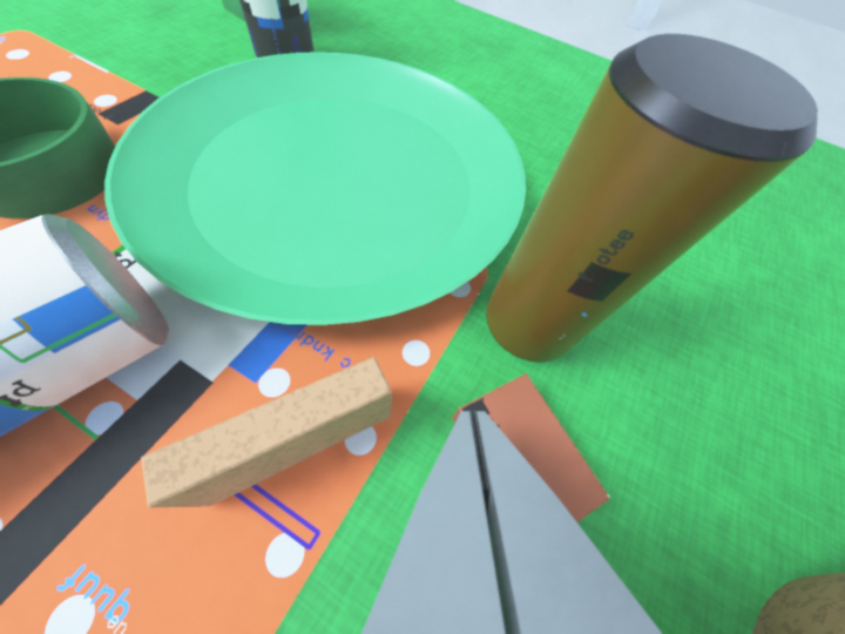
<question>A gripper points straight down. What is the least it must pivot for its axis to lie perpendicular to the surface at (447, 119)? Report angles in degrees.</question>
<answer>28 deg</answer>
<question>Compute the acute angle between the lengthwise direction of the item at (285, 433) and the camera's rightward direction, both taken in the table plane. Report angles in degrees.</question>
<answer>28 deg</answer>
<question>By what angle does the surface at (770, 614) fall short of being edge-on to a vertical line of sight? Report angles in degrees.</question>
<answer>13 deg</answer>
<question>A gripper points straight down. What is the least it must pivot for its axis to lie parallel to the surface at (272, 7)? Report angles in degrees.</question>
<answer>0 deg</answer>
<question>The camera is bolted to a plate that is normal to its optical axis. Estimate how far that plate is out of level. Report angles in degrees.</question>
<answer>30 deg</answer>
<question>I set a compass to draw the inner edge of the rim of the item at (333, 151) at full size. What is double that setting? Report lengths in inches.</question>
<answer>10.0 inches</answer>
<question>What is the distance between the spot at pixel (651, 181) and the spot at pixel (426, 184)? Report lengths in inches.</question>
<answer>6.9 inches</answer>
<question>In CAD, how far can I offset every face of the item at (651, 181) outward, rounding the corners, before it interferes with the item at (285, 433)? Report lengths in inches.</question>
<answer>2.8 inches</answer>
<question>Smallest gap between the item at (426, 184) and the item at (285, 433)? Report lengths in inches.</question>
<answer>1.1 inches</answer>
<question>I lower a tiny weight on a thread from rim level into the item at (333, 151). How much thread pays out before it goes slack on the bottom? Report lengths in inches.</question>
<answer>0.7 inches</answer>
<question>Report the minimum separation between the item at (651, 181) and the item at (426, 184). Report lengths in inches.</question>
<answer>0.4 inches</answer>
